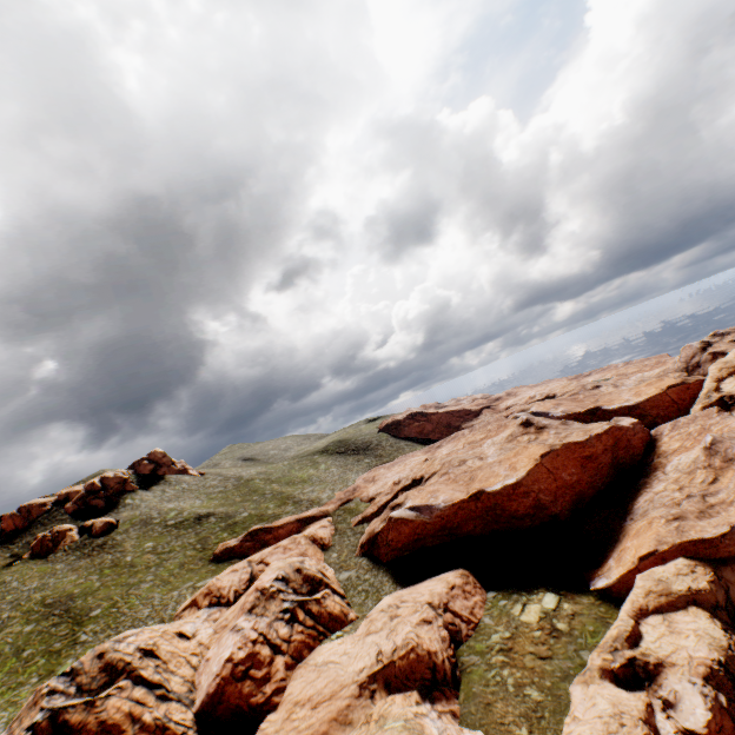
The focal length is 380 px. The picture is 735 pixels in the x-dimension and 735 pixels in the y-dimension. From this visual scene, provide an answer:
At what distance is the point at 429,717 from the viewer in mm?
25032

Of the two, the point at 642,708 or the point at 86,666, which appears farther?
the point at 86,666

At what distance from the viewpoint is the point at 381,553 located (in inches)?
1855

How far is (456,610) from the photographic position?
113ft

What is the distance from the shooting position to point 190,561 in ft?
179

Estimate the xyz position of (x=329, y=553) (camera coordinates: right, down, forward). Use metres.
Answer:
(-5.13, 25.20, 50.81)

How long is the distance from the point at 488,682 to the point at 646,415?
5062 cm

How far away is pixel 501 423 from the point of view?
7261 centimetres

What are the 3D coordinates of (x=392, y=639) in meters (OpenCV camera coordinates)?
(2.05, 21.99, 30.32)

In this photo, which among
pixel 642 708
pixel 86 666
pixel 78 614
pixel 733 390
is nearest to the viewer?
pixel 642 708

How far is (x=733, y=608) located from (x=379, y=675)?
26612mm

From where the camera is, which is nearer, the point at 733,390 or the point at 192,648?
the point at 192,648

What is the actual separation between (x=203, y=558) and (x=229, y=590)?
14509 millimetres

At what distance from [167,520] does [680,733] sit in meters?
69.6

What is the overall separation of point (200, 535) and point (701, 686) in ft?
200

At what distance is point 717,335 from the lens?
243 ft

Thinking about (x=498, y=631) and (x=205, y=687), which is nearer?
(x=205, y=687)

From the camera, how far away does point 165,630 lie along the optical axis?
116 ft

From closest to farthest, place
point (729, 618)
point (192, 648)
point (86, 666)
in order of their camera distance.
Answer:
point (729, 618)
point (86, 666)
point (192, 648)

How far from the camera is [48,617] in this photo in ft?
150

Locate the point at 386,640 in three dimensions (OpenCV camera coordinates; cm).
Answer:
(159, 2222, 3051)

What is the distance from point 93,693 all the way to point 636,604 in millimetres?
41833

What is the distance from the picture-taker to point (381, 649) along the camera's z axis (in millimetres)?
29704
